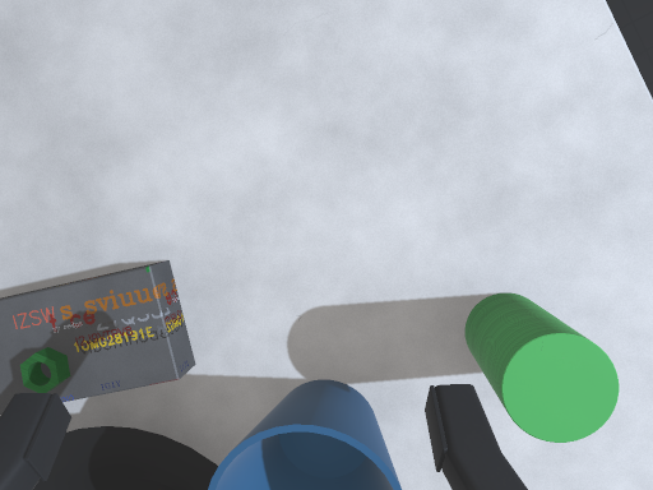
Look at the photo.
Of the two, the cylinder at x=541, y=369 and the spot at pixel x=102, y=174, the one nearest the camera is the cylinder at x=541, y=369.
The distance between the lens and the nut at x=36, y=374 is 0.262 metres.
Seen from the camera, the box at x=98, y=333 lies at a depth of 0.262 metres.
